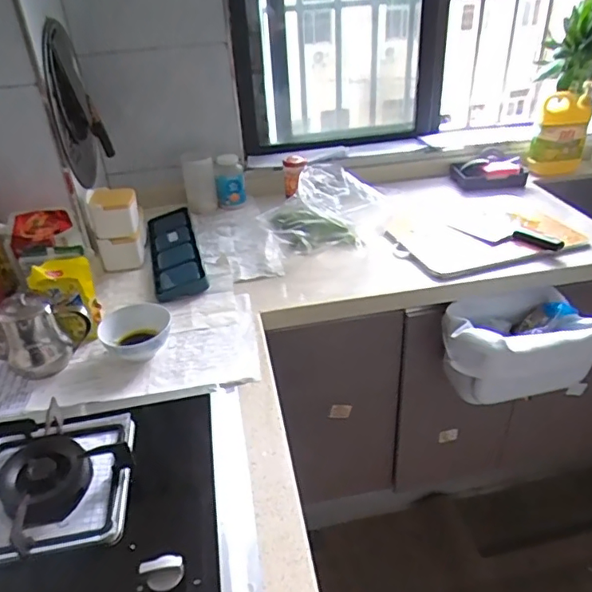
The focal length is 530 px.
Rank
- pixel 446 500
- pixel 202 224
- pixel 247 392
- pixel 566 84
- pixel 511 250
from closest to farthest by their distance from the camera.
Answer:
1. pixel 247 392
2. pixel 511 250
3. pixel 202 224
4. pixel 446 500
5. pixel 566 84

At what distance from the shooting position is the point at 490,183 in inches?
60.59

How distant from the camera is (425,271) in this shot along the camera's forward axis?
1.147 meters

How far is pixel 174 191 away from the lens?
1458mm

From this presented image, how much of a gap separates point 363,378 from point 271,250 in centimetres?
39.0

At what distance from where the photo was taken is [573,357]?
1.056 m

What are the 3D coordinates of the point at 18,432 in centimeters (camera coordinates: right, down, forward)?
(-39.9, 19.6, 76.7)

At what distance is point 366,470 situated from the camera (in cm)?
144.9

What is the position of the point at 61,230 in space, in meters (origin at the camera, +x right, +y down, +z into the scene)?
(-0.453, -0.126, 1.031)

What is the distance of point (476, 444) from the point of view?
1.483m

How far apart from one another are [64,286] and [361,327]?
0.618m

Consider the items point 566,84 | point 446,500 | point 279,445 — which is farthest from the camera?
point 566,84

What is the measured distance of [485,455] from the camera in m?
1.519

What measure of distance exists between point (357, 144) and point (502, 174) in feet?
1.414

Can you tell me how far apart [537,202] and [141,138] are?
1087mm

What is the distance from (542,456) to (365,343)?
2.635ft

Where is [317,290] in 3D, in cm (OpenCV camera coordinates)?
(4.8, -1.3, 117.4)

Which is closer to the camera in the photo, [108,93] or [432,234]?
[432,234]

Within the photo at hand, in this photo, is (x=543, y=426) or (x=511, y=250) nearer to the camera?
(x=511, y=250)

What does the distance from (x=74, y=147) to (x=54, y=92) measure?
0.124m

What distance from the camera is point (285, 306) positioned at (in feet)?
3.622

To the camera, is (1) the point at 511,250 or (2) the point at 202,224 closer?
(1) the point at 511,250

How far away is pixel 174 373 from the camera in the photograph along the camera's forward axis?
907 mm
